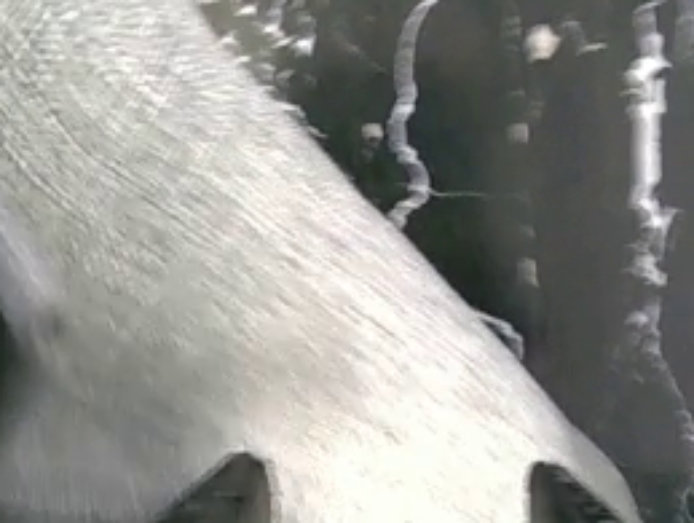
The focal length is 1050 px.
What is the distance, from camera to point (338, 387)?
16.4 centimetres

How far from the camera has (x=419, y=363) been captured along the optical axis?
174 mm

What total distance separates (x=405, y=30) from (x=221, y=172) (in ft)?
0.198

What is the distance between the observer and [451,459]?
182 millimetres

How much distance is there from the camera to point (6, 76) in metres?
0.115

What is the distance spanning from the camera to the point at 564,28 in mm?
214

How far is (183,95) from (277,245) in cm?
2.6

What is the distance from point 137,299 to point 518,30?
105 millimetres

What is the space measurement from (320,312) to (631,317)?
11.6 centimetres

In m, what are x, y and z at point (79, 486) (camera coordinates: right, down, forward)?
(-0.034, 0.029, 0.135)

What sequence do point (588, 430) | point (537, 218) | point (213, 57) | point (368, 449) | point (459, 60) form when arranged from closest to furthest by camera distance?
point (213, 57)
point (368, 449)
point (459, 60)
point (537, 218)
point (588, 430)

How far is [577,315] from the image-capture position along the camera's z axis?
0.771 feet

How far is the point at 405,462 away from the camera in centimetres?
17.6

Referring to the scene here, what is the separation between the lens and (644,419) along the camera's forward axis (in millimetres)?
261

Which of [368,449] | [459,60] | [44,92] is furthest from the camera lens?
[459,60]

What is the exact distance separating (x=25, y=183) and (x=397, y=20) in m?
0.088

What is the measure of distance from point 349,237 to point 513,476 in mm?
62

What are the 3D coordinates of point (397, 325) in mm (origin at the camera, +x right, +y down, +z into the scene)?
(8, 11, 170)

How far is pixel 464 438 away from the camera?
0.183 meters

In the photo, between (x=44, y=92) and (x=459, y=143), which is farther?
(x=459, y=143)

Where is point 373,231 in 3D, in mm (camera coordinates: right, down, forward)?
(4, -4, 168)

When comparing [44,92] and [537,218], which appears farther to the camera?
[537,218]
